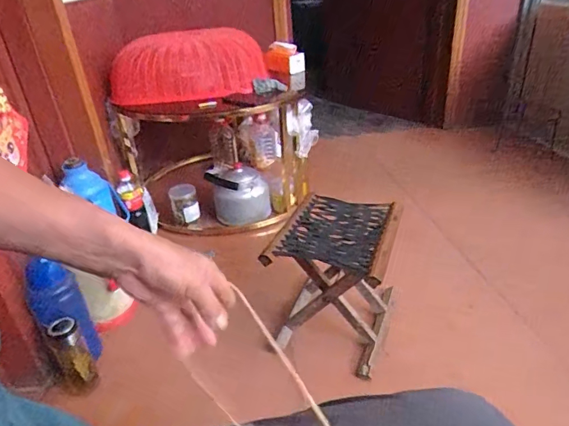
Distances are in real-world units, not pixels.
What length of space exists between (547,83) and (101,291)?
6.104 ft

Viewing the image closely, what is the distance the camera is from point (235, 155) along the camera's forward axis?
196.0cm

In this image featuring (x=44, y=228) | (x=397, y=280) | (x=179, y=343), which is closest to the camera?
(x=44, y=228)

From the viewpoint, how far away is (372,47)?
81.06 inches

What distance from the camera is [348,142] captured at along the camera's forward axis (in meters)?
2.180

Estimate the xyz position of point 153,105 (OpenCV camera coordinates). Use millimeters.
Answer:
(-435, -356, 1402)

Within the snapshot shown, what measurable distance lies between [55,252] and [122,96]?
1.170m

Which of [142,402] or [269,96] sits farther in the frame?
[269,96]

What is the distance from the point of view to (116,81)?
57.27 inches

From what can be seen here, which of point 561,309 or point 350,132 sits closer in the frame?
point 561,309

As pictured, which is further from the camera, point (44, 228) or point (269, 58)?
point (269, 58)

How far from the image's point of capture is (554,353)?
1.478m

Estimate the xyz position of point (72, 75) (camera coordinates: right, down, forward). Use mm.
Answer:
(-619, -401, 1232)

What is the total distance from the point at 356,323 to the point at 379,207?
0.945ft

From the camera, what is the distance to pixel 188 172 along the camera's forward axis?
192.6cm

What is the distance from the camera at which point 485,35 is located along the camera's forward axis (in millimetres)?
1799

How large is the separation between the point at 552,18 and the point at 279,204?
3.890ft

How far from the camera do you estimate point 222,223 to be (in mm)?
1571

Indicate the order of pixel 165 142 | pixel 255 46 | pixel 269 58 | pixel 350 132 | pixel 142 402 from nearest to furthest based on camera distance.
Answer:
1. pixel 142 402
2. pixel 255 46
3. pixel 269 58
4. pixel 165 142
5. pixel 350 132

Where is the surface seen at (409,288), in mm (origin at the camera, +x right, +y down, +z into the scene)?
(384, 233, 1293)

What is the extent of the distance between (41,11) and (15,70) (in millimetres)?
175

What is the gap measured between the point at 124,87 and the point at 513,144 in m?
1.663

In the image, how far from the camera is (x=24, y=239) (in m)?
0.407
